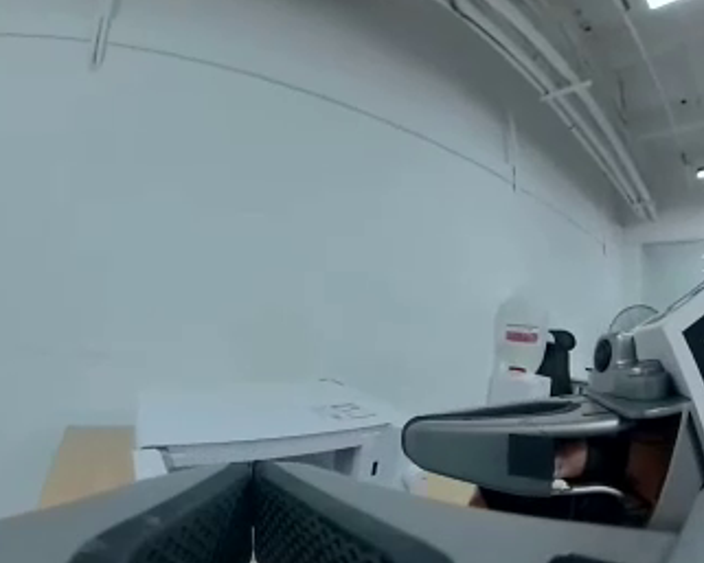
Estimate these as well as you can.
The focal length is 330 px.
Depth of the point at (x=523, y=156) from the viewer (m)? Roughly is fine. Leave out the unit. -> 2.86
which one is more distant the point at (x=343, y=250) or the oven at (x=264, y=423) -> point at (x=343, y=250)
Report the depth value at the point at (x=88, y=377). [m] Roughly is fine. Leave out the unit. -> 0.87
Which one is farther, camera-wise: the point at (x=191, y=5) or the point at (x=134, y=281)? -> point at (x=191, y=5)
Is the point at (x=183, y=156) in front of the point at (x=391, y=237), as seen from the camera? Yes or no? -> yes
I'd like to know the distance between the point at (x=134, y=281) and the oven at (x=264, y=423). [m] Roughly is fine. Leave out the unit. -> 0.88
